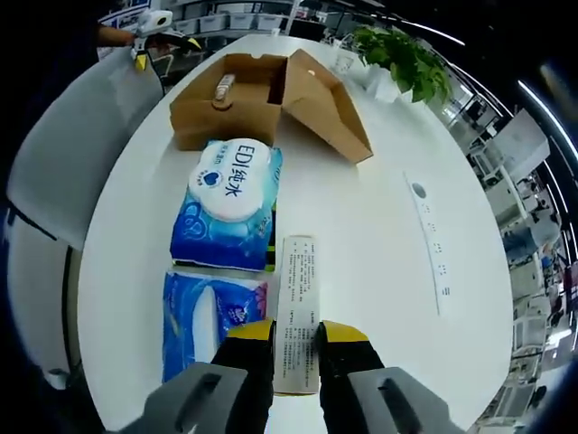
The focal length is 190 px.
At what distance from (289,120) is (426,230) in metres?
0.333

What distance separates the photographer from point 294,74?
0.272 m

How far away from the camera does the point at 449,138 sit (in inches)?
24.59

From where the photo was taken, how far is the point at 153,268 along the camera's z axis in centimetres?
17.1

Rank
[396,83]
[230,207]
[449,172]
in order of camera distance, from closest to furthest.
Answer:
[230,207]
[396,83]
[449,172]

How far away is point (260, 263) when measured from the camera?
0.176m

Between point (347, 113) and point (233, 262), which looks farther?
point (347, 113)

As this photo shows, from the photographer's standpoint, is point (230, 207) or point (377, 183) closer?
point (230, 207)

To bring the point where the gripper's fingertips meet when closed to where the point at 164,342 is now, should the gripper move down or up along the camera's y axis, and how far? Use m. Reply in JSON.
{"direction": "down", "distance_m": 0.040}

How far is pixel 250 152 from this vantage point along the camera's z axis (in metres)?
0.186

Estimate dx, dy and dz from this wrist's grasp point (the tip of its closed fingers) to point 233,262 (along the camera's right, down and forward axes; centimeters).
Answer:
(-7.1, -2.8, 4.0)

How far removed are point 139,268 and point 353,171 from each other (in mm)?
346

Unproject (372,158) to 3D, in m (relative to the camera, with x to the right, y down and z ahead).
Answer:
(0.146, -0.145, 0.335)

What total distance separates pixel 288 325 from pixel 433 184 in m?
0.460

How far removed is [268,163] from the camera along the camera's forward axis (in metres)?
0.194

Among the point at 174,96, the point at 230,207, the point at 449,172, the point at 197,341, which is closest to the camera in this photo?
the point at 197,341

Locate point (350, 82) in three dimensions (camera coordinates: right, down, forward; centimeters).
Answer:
(19.5, -55.6, 52.7)

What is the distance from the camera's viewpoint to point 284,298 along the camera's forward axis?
0.384ft

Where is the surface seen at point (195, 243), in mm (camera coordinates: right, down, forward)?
(-89, 10, 148)

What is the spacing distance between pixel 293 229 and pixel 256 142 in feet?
0.371

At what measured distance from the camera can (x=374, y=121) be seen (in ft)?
1.362

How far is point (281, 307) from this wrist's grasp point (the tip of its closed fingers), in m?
0.028

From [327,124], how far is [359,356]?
0.800ft

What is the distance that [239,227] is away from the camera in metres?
0.154

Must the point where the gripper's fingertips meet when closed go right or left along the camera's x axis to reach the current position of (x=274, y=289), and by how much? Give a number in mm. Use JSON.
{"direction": "left", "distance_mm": 37}

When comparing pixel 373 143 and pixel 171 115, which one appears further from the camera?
pixel 373 143

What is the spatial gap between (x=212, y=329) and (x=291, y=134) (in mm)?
313
